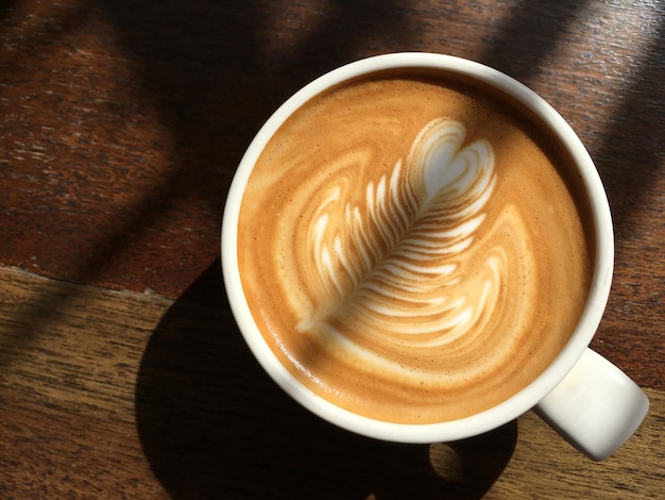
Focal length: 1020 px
Query: Along the viewing direction, how far away is the white ceramic cup @ (560, 385)?
Result: 26 centimetres.
Query: Is the cup handle at less than 40 centimetres from the camera?
Result: Yep.
Query: please estimate depth for the coffee cup @ (428, 257)
Result: 27 centimetres.
Query: How far is point (124, 184) from where the picture was taken?
Result: 31 centimetres.
